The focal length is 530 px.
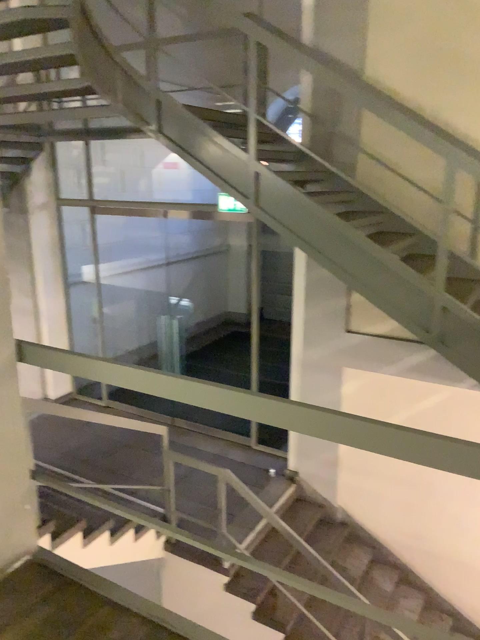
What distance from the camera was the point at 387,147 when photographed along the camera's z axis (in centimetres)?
467

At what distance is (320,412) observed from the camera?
1419mm

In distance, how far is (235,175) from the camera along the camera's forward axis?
3.76 m

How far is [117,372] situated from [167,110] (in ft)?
8.79

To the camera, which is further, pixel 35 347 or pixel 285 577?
pixel 35 347

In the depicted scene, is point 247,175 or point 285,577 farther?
point 247,175

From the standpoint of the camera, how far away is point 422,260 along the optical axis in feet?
14.1

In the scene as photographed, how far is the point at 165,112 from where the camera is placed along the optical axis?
389cm

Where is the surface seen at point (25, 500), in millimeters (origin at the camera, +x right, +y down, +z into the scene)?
(-815, 712, 2025)

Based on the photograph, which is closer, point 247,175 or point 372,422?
point 372,422

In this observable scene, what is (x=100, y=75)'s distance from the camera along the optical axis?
3.94 m

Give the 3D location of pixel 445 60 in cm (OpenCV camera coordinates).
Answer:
(168, -206, 433)

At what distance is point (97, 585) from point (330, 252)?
2.40m

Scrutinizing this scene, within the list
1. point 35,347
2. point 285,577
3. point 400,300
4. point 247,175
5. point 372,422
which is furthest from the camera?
point 247,175

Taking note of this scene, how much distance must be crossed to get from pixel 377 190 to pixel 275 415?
151 inches

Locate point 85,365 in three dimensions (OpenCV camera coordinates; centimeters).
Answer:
(-54, 18, 188)

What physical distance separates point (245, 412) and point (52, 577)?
1.17 metres

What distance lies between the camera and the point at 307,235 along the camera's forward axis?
3582 mm

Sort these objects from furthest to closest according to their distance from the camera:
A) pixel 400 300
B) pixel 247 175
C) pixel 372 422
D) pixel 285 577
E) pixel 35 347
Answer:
pixel 247 175 → pixel 400 300 → pixel 35 347 → pixel 285 577 → pixel 372 422

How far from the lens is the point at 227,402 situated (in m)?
1.55

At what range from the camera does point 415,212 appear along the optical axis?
15.3 feet

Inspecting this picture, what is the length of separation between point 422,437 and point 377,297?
2205mm

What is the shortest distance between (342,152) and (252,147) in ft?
5.11
